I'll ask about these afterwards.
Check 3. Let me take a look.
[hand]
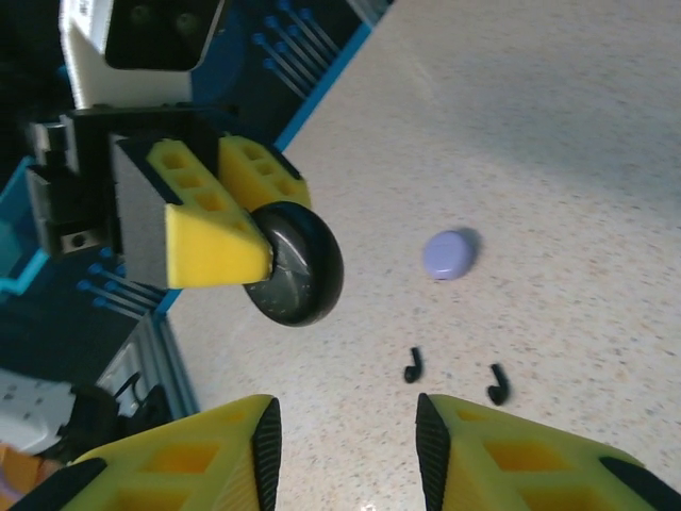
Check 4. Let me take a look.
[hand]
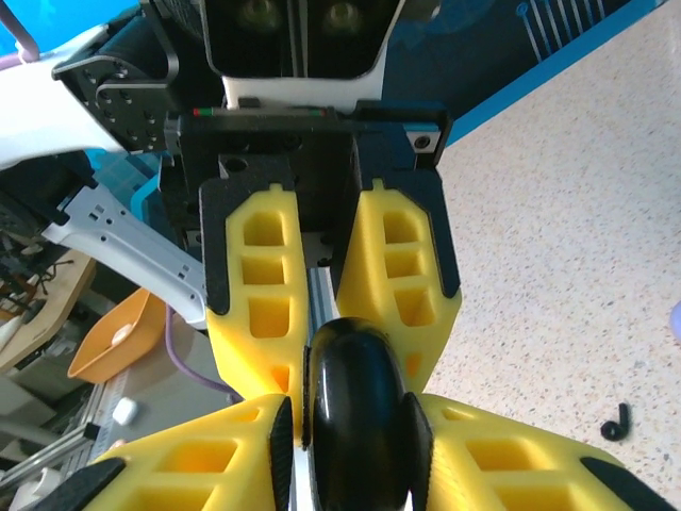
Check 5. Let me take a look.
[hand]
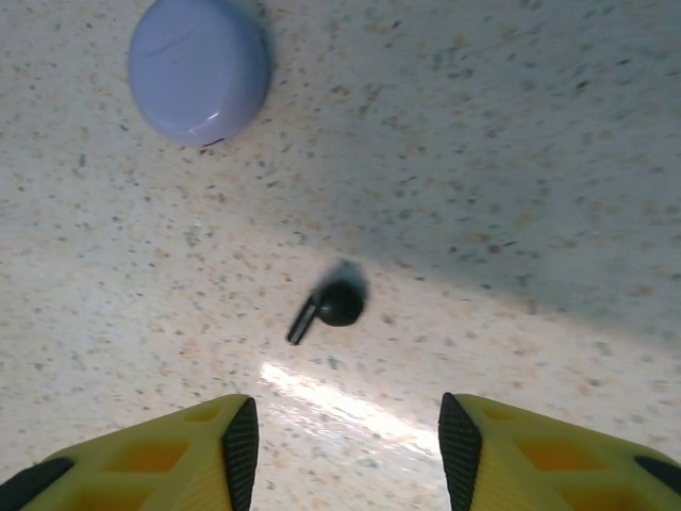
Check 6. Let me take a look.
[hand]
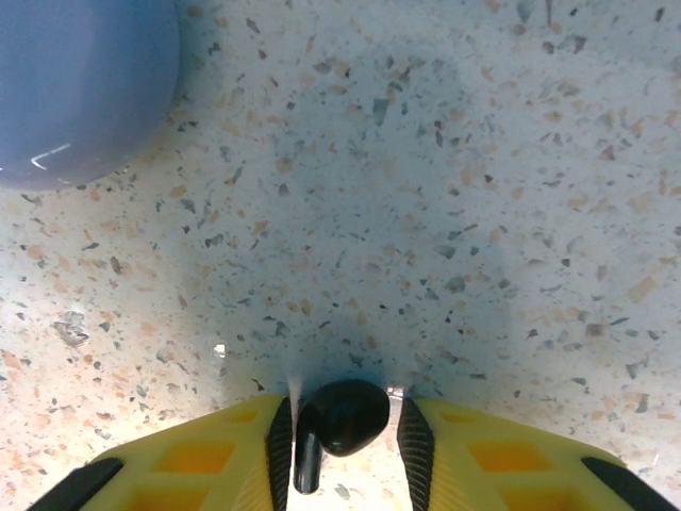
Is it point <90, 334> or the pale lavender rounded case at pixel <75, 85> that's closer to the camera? the pale lavender rounded case at pixel <75, 85>
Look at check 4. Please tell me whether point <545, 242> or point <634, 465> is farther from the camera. point <545, 242>
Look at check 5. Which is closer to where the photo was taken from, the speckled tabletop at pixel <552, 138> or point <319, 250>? the speckled tabletop at pixel <552, 138>
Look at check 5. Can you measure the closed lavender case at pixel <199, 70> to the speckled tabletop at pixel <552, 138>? 4.3 inches
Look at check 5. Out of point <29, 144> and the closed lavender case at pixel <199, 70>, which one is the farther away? point <29, 144>
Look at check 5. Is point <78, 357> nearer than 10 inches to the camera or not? yes
